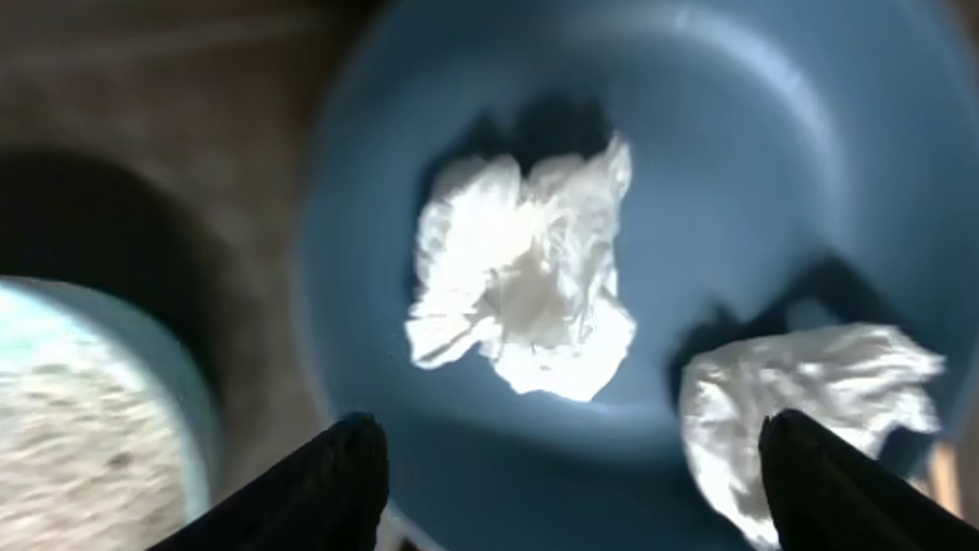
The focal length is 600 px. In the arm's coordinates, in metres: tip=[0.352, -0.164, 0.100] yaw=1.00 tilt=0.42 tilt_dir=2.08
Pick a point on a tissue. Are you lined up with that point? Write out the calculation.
Tissue: pixel (518, 277)
Going straight down, the gripper lands at: (509, 326)
Offset right in the image ≈ 0.002 m
Offset up in the image ≈ 0.013 m
Image right, in the arm's axes = (cos(yaw), sin(yaw)) = (cos(1.00), sin(1.00)) = (0.540, 0.841)
Image up, in the arm's axes = (-sin(yaw), cos(yaw)) = (-0.841, 0.540)
Move = offset right × image right + offset up × image up = 0.002 × (0.540, 0.841) + 0.013 × (-0.841, 0.540) = (-0.010, 0.009) m
Goal = tip + move = (0.352, -0.164) + (-0.010, 0.009) = (0.342, -0.155) m
Distance to move = √((-0.010)² + 0.009²) = 0.013 m
Lined up (within 0.02 m)? 0.013 < 0.02, so yes
